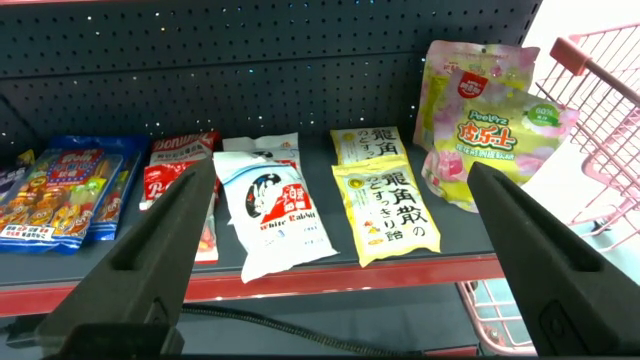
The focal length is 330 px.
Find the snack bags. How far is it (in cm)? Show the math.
Location: (270, 210)
Edges: (230, 217), (307, 193)
Size in the image = √((307 - 230)² + (217 - 193)²) = 81 px
Real size ≈ 11.4 cm
Distance from the camera = focal length · real size / size in the image = 330 · 11.4 / 81 = 46.4 cm
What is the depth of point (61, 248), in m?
0.450
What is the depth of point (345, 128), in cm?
62.3
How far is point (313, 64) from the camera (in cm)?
53.0
